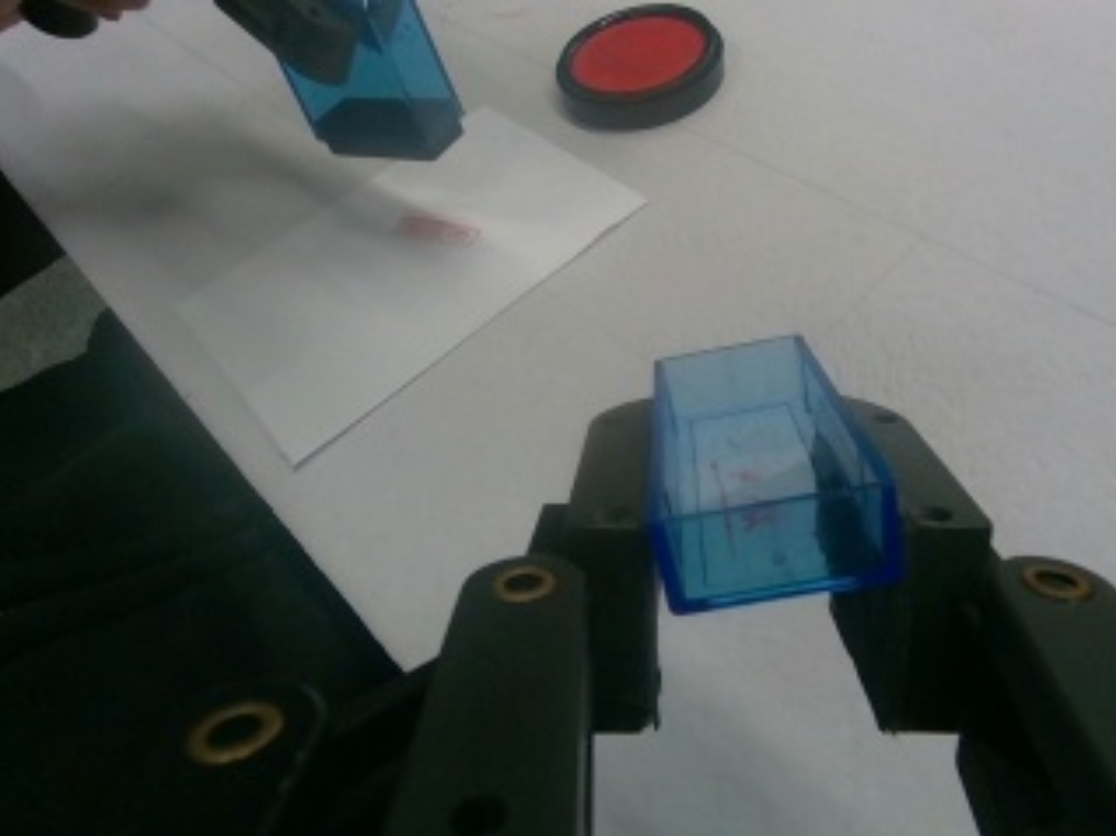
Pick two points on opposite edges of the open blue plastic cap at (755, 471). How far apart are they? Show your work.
Actual size ≈ 2.5 cm
Endpoints: (647, 487), (879, 454)
Size in pixels = √((879 - 647)² + (487 - 454)²) = 234 px
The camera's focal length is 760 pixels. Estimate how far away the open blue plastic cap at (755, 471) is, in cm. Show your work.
Distance = focal length · actual size / size in pixels = 760 · 2.5 / 234 = 8.1 cm
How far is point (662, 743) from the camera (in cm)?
17.3
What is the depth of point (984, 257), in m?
0.24
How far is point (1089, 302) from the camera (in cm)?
22.2
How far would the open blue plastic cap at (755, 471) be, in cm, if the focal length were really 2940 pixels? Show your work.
Distance = focal length · actual size / size in pixels = 2940 · 2.5 / 234 = 31.4 cm
